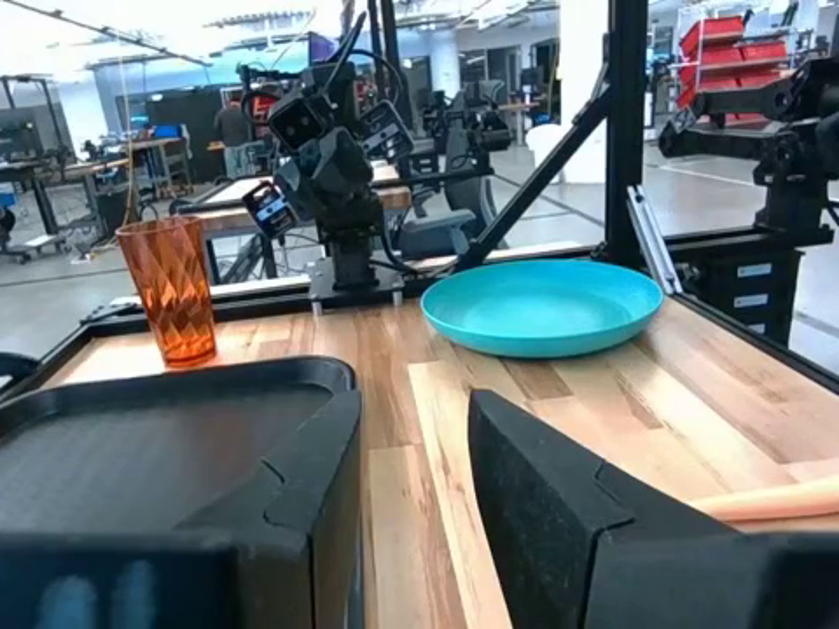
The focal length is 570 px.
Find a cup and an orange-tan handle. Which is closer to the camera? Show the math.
Cup: pixel (163, 243), depth ≈ 60.5 cm
Orange-tan handle: pixel (824, 497), depth ≈ 31.9 cm
Comparison: 31.9 < 60.5
Answer: orange-tan handle
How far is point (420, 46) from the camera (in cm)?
498.6
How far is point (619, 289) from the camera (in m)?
0.635
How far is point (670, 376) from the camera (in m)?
0.482
